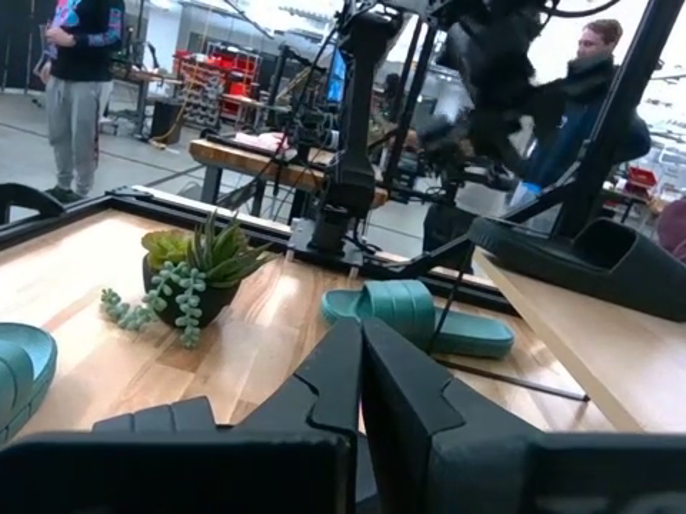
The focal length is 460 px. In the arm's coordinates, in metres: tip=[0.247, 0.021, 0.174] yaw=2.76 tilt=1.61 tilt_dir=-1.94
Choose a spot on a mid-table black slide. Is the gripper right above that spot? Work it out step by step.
Mid-table black slide: pixel (150, 420)
Going straight down, the gripper lands: below the picture
Gap right in the picture ≈ -0.083 m
Gap up in the picture ≈ 0.136 m
Picture right, in the arm's axes = (cos(yaw), sin(yaw)) = (cos(2.76), sin(2.76)) = (-0.928, 0.372)
Picture up, in the arm's axes = (-sin(yaw), cos(yaw)) = (-0.372, -0.928)
Move = gap right × picture right + gap up × picture up = -0.083 × (-0.928, 0.372) + 0.136 × (-0.372, -0.928) = (0.026, -0.157) m
Goal = tip + move = (0.247, 0.021) + (0.026, -0.157) = (0.273, -0.136) m
Length of the move = √(0.026² + (-0.157)²) = 0.159 m
Lined up (within 0.02 m)? 0.159 ≥ 0.02, so no
